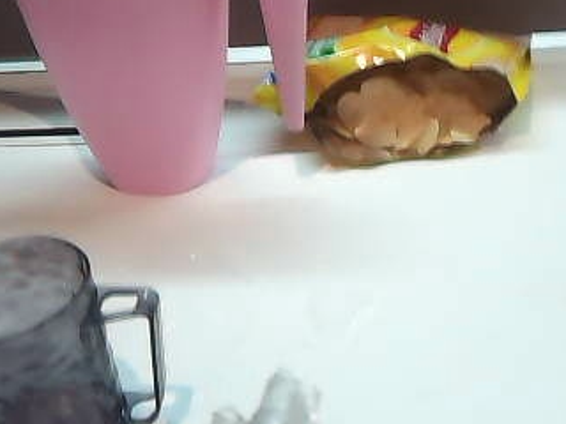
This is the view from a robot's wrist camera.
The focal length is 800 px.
Depth-wise, of the pink watering can @ 135,18 and the cup @ 29,363, the nearer is the cup.
The 3D distance between the pink watering can @ 135,18 and the cup @ 29,363 comes to 24 centimeters.
The range from the camera to the spot at 207,106 is 58 centimeters.
